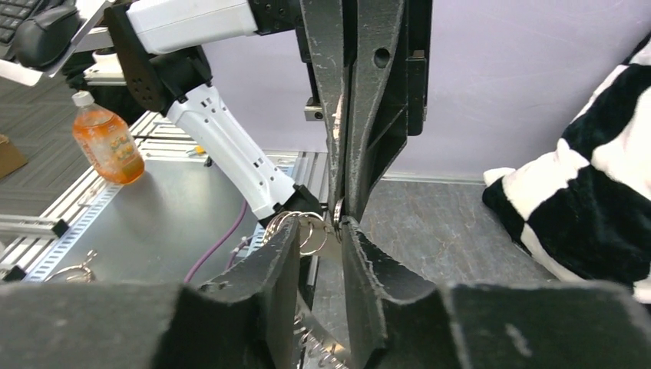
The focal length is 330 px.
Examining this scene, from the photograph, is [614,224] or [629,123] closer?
[614,224]

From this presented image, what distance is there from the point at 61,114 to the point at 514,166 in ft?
10.610

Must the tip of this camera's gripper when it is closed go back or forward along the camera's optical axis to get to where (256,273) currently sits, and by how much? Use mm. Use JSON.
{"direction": "back", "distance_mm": 65}

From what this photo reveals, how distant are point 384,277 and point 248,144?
0.407 m

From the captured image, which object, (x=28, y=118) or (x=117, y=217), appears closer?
(x=117, y=217)

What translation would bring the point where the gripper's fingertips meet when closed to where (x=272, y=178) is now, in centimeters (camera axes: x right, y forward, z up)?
(-7.1, 32.4, 2.7)

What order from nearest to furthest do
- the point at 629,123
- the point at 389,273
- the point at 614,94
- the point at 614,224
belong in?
1. the point at 389,273
2. the point at 614,224
3. the point at 629,123
4. the point at 614,94

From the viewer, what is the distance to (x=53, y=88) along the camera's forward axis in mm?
3029

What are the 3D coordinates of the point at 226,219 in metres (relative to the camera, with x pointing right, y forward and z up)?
(-0.191, 0.655, -0.067)

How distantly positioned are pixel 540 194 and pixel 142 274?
0.668 metres

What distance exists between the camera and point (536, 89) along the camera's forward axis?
64.1cm

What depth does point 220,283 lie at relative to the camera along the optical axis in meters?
0.076

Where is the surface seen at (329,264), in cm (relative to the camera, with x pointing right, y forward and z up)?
(1.0, 57.2, -13.6)

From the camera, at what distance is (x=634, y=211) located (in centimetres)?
41.9

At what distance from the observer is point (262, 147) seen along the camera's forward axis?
0.819m

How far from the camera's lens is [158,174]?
76.6cm

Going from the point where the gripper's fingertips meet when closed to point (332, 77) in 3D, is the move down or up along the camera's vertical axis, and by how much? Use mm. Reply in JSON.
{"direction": "up", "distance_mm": 69}

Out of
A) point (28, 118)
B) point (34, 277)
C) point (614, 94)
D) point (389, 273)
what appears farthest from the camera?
point (28, 118)

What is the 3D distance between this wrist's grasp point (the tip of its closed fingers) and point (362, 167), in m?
0.034

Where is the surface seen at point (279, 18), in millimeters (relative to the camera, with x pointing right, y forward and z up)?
(-36, 269, 136)

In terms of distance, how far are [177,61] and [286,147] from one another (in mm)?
414

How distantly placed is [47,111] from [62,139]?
0.575 metres

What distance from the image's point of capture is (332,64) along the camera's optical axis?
0.161m

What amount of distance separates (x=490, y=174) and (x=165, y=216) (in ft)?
2.183

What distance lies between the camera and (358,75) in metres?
0.157

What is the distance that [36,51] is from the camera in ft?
1.317
